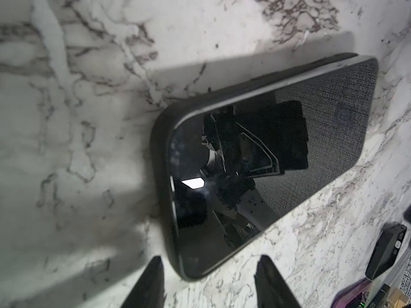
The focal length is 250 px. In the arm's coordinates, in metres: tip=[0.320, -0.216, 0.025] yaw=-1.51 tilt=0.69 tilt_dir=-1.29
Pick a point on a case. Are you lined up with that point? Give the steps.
Case: at (156, 149)
Going straight down, the gripper lands at: (195, 260)
Offset right in the picture ~ -0.011 m
Offset up in the picture ~ 0.047 m
Picture right, in the arm's axes = (cos(yaw), sin(yaw)) = (cos(-1.51), sin(-1.51)) = (0.061, -0.998)
Picture up, in the arm's axes = (-sin(yaw), cos(yaw)) = (0.998, 0.061)
Move = offset right * picture right + offset up * picture up = -0.011 * (0.061, -0.998) + 0.047 * (0.998, 0.061) = (0.046, 0.014) m
Target = tip + move = (0.320, -0.216) + (0.046, 0.014) = (0.366, -0.202) m
Length of the move = sqrt(0.046**2 + 0.014**2) = 0.048 m
Lined up (within 0.02 m)? 0.048 >= 0.02, so no
